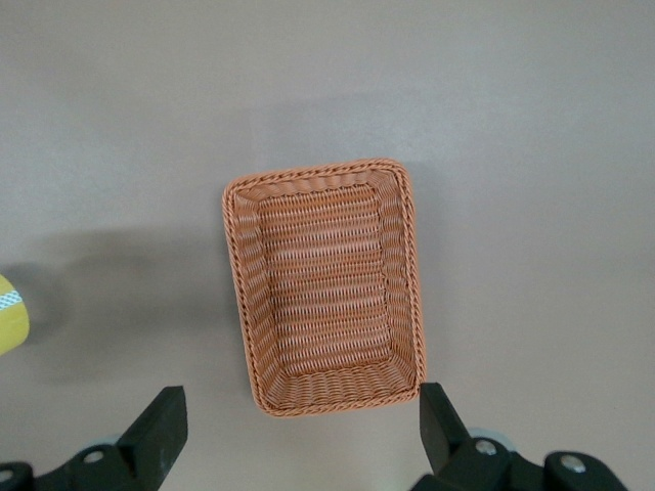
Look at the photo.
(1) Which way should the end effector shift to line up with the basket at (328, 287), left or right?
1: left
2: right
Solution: 2
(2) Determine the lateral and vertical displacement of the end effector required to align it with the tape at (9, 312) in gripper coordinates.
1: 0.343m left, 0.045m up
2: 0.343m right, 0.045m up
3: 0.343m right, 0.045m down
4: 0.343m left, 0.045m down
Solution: 4
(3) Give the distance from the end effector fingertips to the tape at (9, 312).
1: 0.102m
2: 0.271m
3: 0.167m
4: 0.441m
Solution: 4
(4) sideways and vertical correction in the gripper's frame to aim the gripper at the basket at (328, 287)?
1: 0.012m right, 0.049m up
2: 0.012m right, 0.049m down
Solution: 2
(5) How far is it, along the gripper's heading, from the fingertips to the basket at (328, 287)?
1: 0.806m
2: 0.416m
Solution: 2
